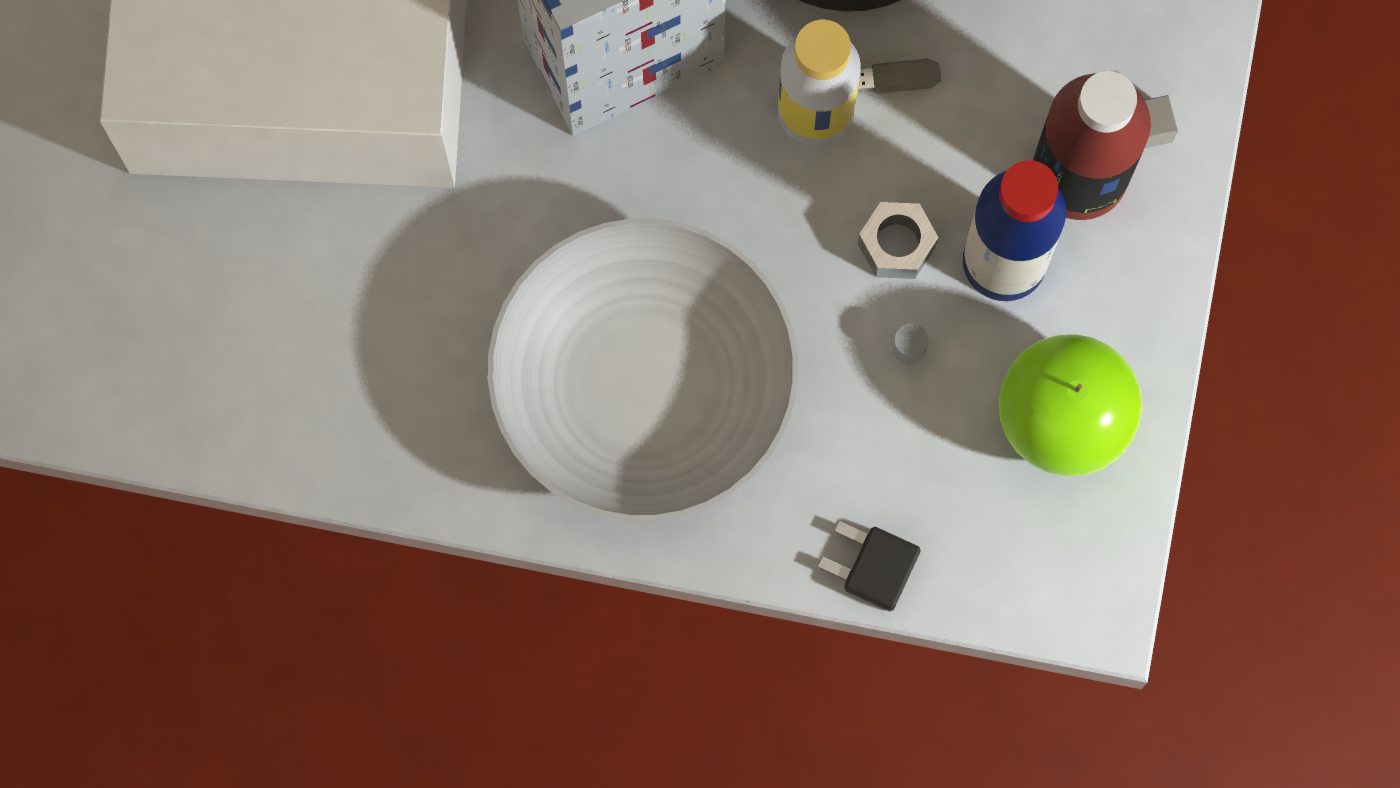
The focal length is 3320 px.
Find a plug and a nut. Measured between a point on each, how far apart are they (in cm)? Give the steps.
Plug: at (875, 565), depth ~ 182.4 cm
Nut: at (904, 218), depth ~ 186.8 cm
Gap in the image plane ~ 19.4 cm
Depth gap = 186.8 - 182.4 = 4.4 cm
Total distance = sqrt(gap in the image plane**2 + depth gap**2) = sqrt(19.4**2 + 4.4**2) = 19.9 cm
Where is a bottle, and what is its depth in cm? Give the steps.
Location: (1014, 231)
Edges: (973, 216), (1056, 244)
Size in pixels = sqrt((1056 - 973)**2 + (244 - 216)**2) = 88 px
Physical size ~ 4.7 cm
Depth = focal length * physical size / size in pixels = 3320 * 4.7 / 88 = 177.3 cm
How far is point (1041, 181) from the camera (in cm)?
173.8
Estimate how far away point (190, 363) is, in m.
1.864
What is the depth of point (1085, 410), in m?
1.786
